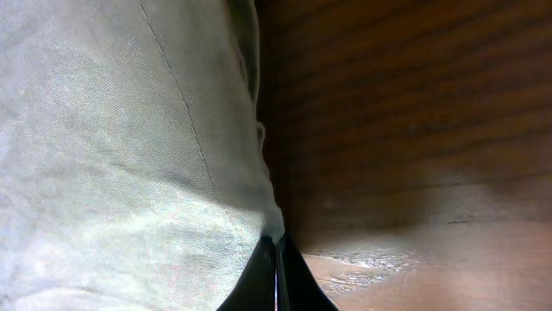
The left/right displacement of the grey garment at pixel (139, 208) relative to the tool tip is 4.8 cm left.
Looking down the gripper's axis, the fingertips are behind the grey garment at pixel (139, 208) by 1.0 cm.
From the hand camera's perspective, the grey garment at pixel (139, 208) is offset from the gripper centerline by 1.2 cm up.
